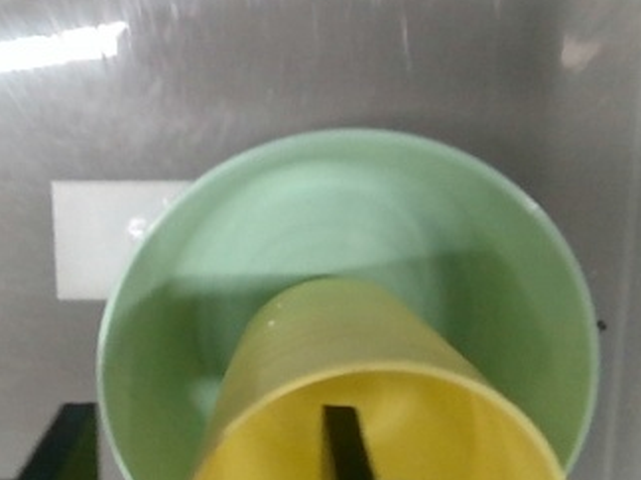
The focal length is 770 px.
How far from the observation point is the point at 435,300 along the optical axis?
0.23 m

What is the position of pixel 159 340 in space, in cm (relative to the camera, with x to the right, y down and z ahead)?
(-4.5, 2.8, 21.4)

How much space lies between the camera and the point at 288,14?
21.2 centimetres

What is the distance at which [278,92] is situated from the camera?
21.7 cm

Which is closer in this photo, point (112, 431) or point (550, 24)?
point (112, 431)

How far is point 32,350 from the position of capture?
230 millimetres

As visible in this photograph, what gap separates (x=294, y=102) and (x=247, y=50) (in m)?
0.02

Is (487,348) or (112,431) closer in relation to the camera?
(112,431)

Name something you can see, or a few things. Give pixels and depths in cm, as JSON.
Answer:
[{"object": "white sticker", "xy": [100, 240], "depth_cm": 22.3}]

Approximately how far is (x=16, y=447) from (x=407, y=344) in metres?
0.14

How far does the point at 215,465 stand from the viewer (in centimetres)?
15.7

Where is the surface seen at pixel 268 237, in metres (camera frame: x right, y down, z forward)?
(-0.016, -0.001, 0.228)

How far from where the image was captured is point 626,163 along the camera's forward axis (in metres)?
0.23

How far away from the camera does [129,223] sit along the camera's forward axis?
0.731 ft

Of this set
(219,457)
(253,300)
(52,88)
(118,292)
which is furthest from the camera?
(253,300)

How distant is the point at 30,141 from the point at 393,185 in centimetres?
10.6

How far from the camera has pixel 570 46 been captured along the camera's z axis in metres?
0.22

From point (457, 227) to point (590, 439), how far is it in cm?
8.5
